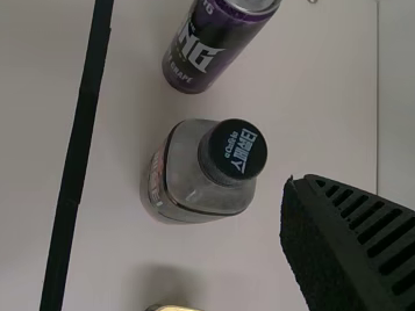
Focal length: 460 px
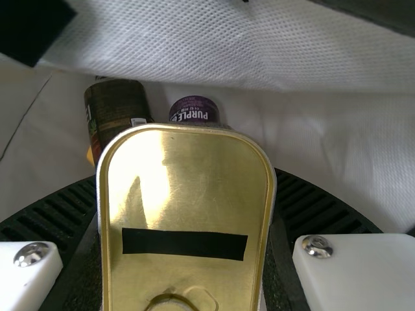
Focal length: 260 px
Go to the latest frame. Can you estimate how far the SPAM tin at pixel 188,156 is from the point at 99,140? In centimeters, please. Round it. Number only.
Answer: 18
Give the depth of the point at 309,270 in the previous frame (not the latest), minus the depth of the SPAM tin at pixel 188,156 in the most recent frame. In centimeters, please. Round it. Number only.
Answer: 2
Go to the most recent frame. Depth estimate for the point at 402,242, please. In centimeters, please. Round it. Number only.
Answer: 6
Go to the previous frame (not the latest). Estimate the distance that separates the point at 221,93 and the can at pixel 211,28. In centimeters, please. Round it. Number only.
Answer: 13
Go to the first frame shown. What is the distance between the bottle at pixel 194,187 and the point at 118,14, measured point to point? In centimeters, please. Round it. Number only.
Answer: 24
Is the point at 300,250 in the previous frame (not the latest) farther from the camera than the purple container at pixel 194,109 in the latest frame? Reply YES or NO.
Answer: NO
